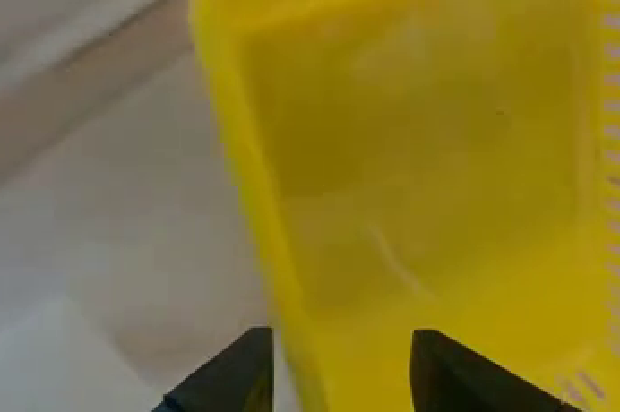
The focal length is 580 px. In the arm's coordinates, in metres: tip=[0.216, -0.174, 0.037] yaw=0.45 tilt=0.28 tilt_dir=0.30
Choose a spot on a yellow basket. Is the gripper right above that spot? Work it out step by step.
Yellow basket: at (533, 106)
Where the gripper would land: (283, 253)
Gap right in the image ≈ 0.070 m
Gap up in the image ≈ 0.037 m
Image right, in the arm's axes = (cos(yaw), sin(yaw)) = (cos(0.45), sin(0.45)) = (0.900, 0.435)
Image up, in the arm's axes = (-sin(yaw), cos(yaw)) = (-0.435, 0.900)
Move = gap right × image right + gap up × image up = 0.070 × (0.900, 0.435) + 0.037 × (-0.435, 0.900) = (0.047, 0.064) m
New position = tip + move = (0.216, -0.174) + (0.047, 0.064) = (0.263, -0.110) m
Distance to move = √(0.047² + 0.064²) = 0.079 m
Lined up (within 0.02 m)? 0.079 ≥ 0.02, so no
